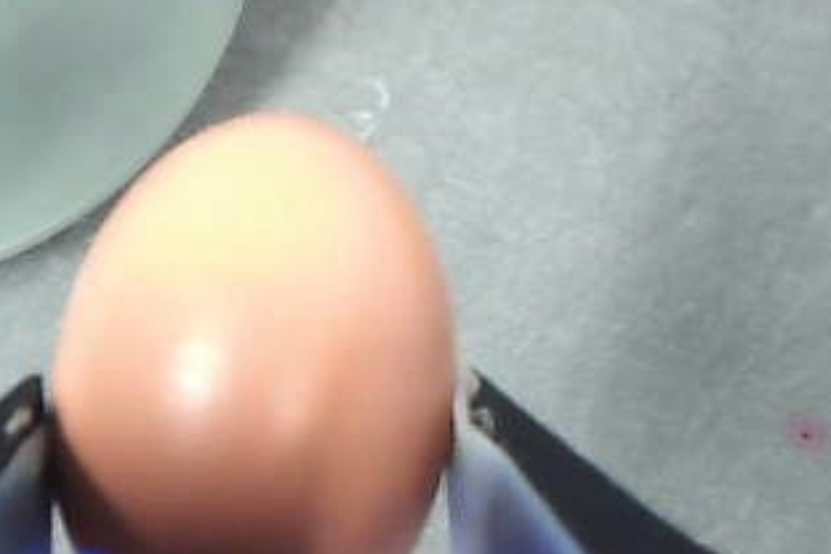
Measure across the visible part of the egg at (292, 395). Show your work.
True size ≈ 3.9 cm
Edge pixels: (51, 395), (451, 395)
Size in the image = 451 - 51 = 400 px
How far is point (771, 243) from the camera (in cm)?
36.3
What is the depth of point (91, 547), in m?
0.113
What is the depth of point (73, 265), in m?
0.386
